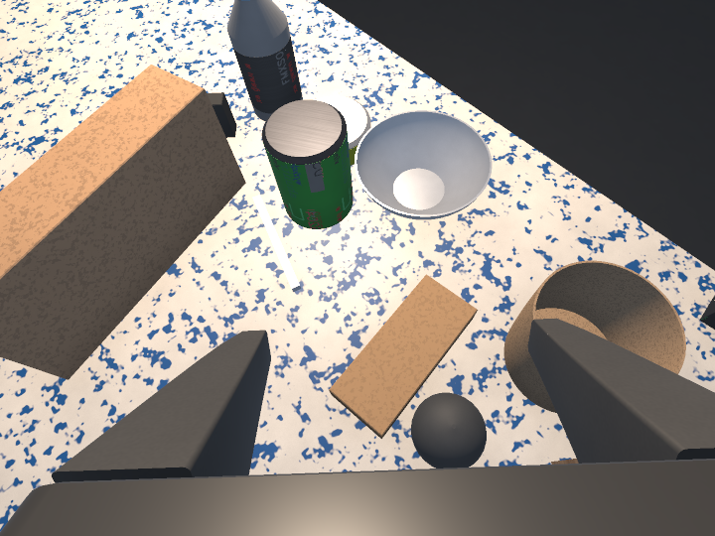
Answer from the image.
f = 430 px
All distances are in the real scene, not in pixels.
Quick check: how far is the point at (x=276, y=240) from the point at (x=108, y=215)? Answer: 15.0 cm
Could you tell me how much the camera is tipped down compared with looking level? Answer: 63 deg
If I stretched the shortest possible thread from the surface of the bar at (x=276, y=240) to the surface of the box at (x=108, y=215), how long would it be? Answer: 2.4 cm
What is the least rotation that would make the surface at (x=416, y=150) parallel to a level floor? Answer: 43 deg
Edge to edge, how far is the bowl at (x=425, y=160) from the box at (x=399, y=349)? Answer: 5.2 cm
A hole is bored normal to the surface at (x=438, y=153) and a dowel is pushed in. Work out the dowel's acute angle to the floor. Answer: 46 deg
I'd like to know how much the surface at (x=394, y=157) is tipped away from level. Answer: 43 deg
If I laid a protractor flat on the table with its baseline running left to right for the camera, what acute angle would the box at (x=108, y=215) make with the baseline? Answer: 58 deg
